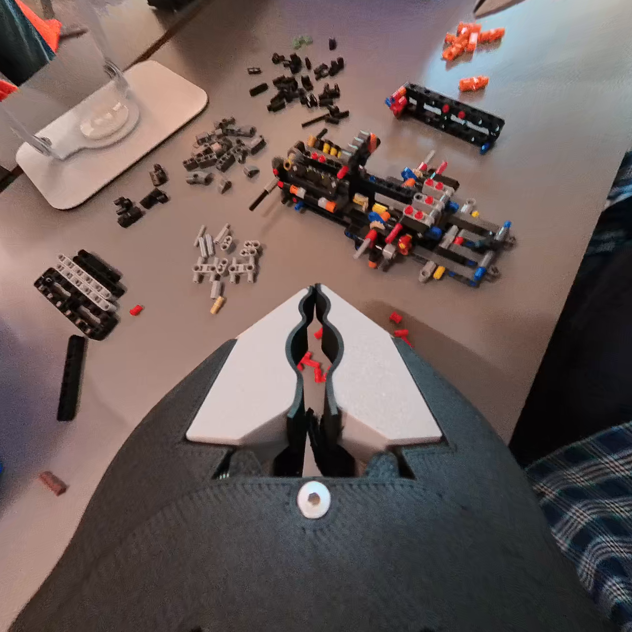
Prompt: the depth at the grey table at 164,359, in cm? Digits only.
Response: 22.1

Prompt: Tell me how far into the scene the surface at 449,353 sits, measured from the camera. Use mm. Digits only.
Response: 191

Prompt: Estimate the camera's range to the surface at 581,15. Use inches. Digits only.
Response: 11.4

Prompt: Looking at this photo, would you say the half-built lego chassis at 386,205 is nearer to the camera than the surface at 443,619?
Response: no

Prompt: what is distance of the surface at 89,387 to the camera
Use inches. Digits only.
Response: 8.7

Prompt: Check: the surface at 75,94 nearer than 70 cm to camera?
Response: yes

